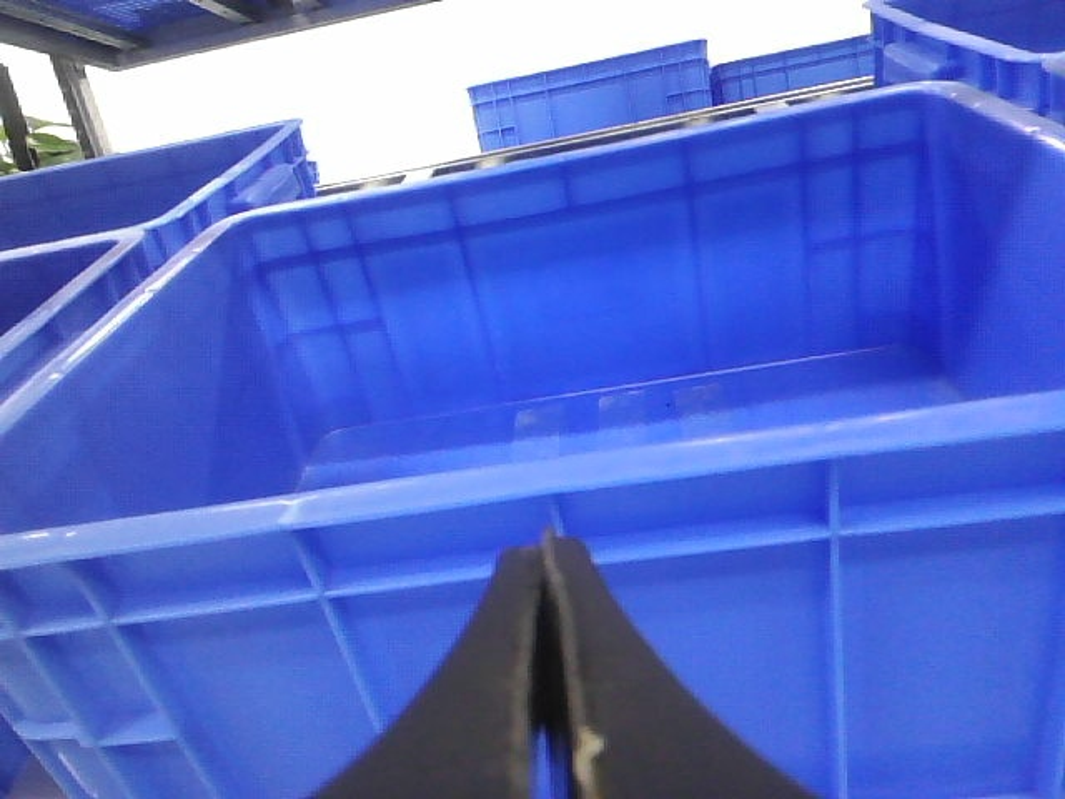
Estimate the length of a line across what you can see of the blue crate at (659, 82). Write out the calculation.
Real size ≈ 41.9 cm
Edges: (474, 120), (707, 72)
Size in the image = √((707 − 474)² + (120 − 72)²) = 238 px
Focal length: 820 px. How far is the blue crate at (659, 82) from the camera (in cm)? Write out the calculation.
Distance = focal length × real size / size in the image = 820 × 41.9 / 238 = 144.4 cm
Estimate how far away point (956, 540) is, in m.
0.212
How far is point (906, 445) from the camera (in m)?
0.192
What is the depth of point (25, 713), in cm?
26.7
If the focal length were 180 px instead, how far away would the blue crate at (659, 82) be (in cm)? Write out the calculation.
Distance = focal length × real size / size in the image = 180 × 41.9 / 238 = 31.7 cm
